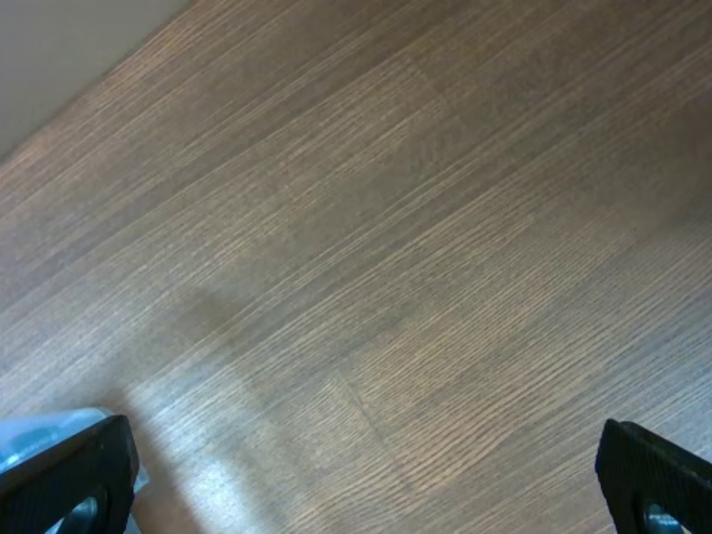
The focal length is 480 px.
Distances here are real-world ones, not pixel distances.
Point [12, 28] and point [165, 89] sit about 0.095 m from each other.
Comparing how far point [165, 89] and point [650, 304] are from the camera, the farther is point [165, 89].
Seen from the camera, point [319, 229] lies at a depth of 0.340 m.
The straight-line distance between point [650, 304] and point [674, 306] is 0.015 m.
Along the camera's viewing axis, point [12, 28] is 0.307 m out.
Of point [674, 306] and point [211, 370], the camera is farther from point [211, 370].
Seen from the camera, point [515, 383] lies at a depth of 0.308 m.
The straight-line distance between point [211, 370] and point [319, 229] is 0.124 m.
